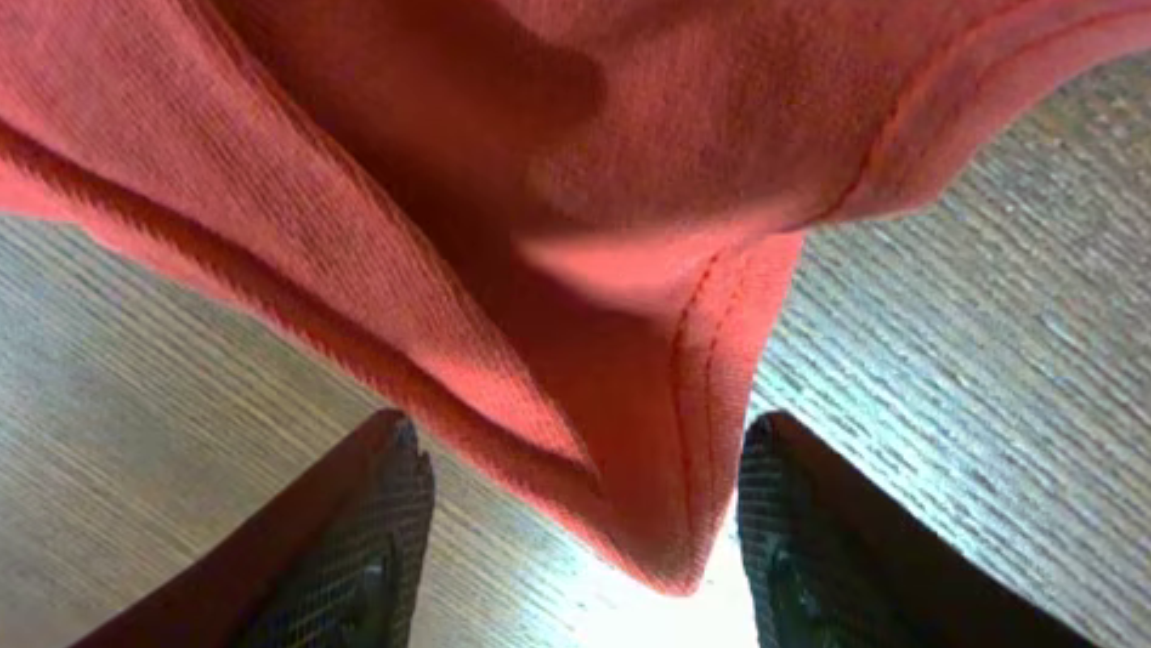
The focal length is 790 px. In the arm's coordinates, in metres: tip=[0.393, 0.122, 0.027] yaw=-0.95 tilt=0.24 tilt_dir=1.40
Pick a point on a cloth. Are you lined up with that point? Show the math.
Cloth: pixel (460, 86)
Spot straight below the gripper: (583, 541)
Offset right in the picture ≈ -0.014 m
Offset up in the picture ≈ 0.056 m
Picture right, in the arm's axes = (cos(yaw), sin(yaw)) = (cos(-0.95), sin(-0.95)) = (0.582, -0.813)
Picture up, in the arm's axes = (-sin(yaw), cos(yaw)) = (0.813, 0.582)
Move = offset right × picture right + offset up × picture up = -0.014 × (0.582, -0.813) + 0.056 × (0.813, 0.582) = (0.037, 0.044) m
Target = tip + move = (0.393, 0.122) + (0.037, 0.044) = (0.430, 0.166) m
Length of the move = √(0.037² + 0.044²) = 0.057 m
Lined up (within 0.02 m)? 0.057 ≥ 0.02, so no
